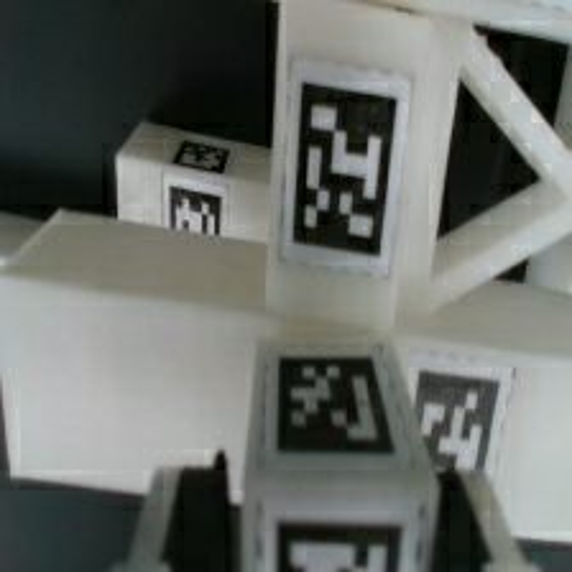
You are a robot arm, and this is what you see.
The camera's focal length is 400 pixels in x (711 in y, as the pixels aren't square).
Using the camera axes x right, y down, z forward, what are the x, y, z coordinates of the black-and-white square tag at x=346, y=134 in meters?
0.012, -0.018, 0.087

